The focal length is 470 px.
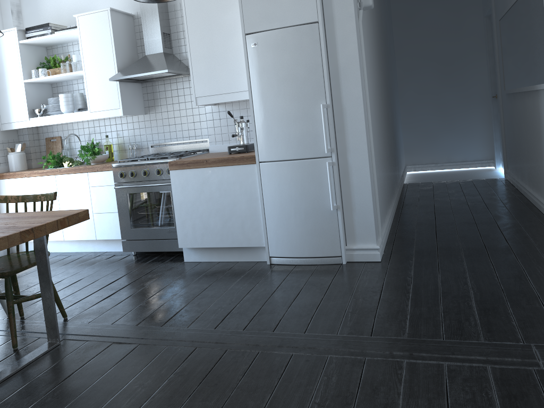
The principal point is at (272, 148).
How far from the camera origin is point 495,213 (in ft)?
15.0

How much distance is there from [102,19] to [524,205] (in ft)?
15.1

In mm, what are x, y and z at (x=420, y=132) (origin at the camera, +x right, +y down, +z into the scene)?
(2513, -274, 7918)

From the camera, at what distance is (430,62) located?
7.77 m

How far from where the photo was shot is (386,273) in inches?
128

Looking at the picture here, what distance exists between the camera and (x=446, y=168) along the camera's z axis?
7.82 meters

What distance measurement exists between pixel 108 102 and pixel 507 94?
474 cm

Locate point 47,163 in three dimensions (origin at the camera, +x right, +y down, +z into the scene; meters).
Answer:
(-2.35, 0.16, 4.90)

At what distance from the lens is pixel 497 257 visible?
3296mm

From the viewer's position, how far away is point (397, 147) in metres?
6.56

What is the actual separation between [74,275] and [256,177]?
1.80 m

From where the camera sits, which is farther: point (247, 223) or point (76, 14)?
point (76, 14)

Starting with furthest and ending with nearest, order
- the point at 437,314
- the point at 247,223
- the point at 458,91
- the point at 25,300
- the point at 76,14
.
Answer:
1. the point at 458,91
2. the point at 76,14
3. the point at 247,223
4. the point at 25,300
5. the point at 437,314

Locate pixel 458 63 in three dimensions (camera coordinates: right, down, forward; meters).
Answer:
(3.05, -1.38, 7.63)

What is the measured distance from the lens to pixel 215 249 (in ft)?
12.9

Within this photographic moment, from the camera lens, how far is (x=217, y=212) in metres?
3.82

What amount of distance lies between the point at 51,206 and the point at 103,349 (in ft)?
3.23

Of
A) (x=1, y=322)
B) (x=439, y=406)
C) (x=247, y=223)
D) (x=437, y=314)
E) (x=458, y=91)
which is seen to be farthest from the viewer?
(x=458, y=91)

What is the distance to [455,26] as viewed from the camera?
7599 mm

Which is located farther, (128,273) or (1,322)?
(128,273)

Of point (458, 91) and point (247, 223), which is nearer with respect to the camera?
point (247, 223)

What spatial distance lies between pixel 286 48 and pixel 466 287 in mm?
2022

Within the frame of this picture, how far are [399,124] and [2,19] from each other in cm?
554
